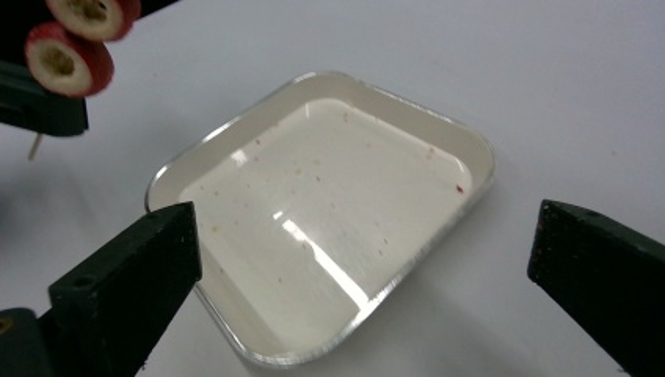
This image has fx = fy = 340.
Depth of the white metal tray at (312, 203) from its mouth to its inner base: 1.5 cm
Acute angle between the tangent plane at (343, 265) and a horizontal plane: 0 deg
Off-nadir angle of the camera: 41 deg
